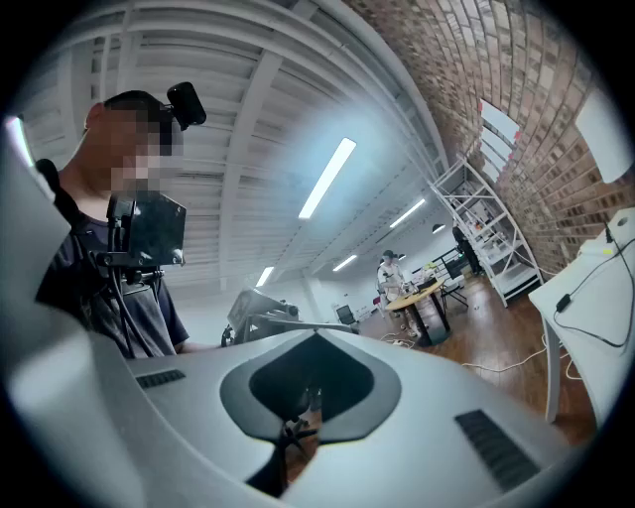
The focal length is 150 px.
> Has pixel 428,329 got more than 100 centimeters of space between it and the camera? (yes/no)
yes
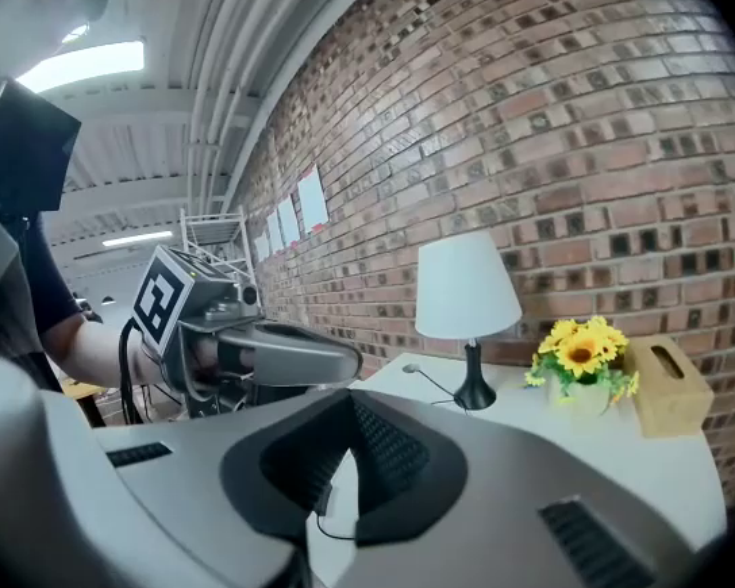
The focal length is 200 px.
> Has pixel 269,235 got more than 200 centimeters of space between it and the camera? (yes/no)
no
